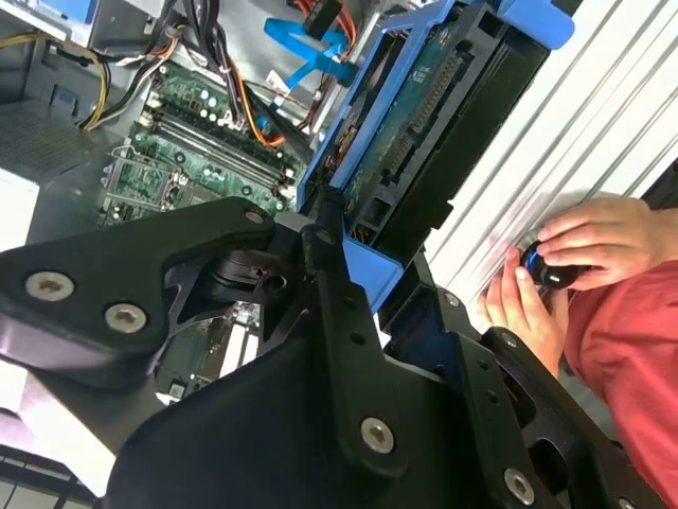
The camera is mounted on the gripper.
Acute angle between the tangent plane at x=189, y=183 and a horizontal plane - 4 degrees
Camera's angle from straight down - 28 degrees
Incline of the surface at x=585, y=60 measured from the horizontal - 0 degrees
